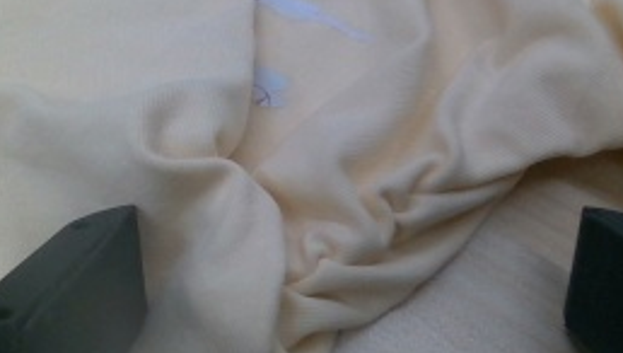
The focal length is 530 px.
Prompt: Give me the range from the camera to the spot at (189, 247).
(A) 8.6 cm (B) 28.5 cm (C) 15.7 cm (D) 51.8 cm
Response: (A) 8.6 cm

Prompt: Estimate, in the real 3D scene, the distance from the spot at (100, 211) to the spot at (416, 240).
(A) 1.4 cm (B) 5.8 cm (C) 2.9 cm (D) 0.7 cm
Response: (B) 5.8 cm

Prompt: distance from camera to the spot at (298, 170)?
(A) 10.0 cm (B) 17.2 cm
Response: (A) 10.0 cm

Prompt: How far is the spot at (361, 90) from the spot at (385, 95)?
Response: 0.5 cm

